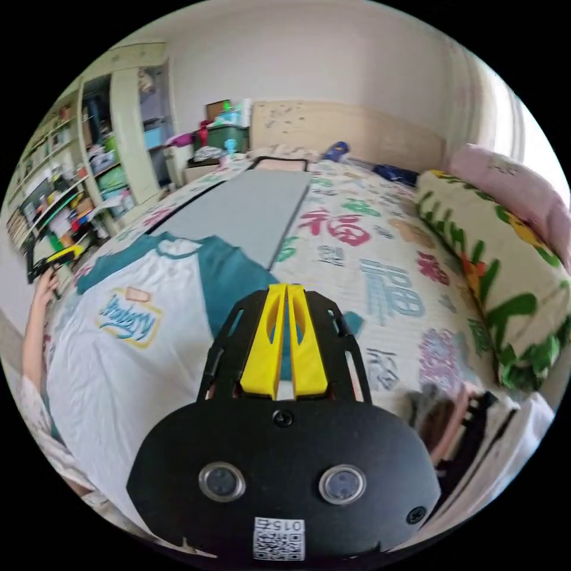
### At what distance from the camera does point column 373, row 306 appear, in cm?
From the viewpoint of this photo, point column 373, row 306 is 36.9 centimetres away.

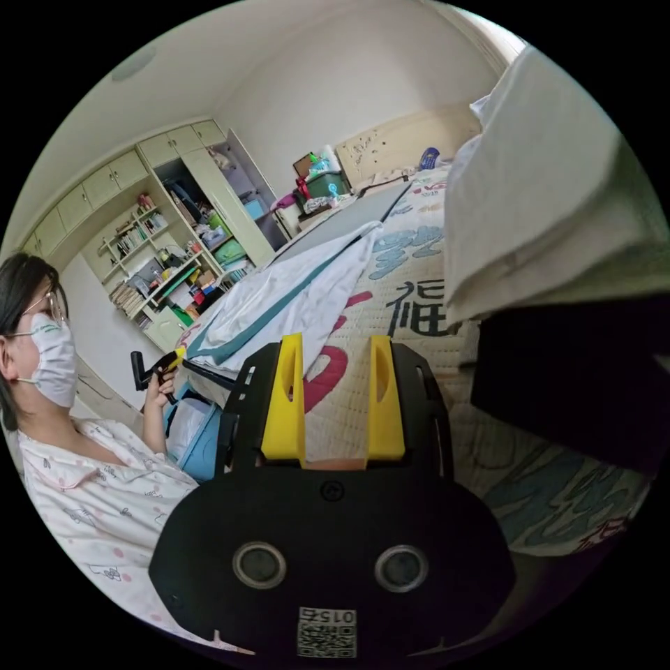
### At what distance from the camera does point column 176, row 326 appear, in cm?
From the viewpoint of this photo, point column 176, row 326 is 240.9 centimetres away.

